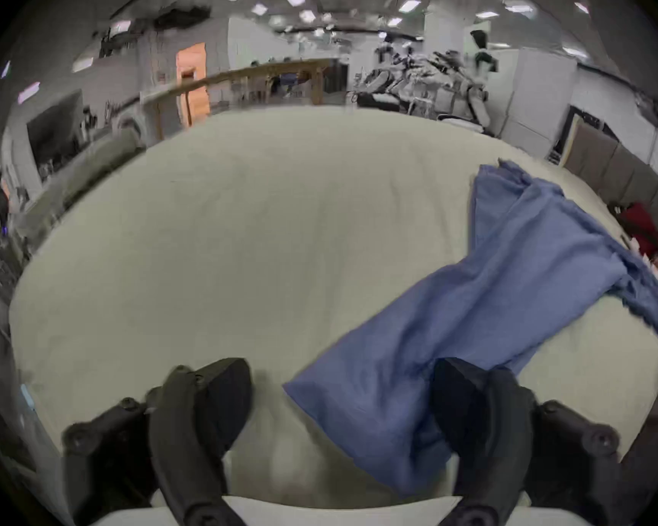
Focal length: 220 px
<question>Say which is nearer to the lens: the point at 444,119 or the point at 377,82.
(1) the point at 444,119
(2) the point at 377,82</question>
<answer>(1) the point at 444,119</answer>
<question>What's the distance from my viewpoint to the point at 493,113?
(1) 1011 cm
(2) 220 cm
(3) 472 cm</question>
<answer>(2) 220 cm</answer>
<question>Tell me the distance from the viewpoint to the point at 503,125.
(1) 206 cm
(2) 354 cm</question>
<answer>(1) 206 cm</answer>
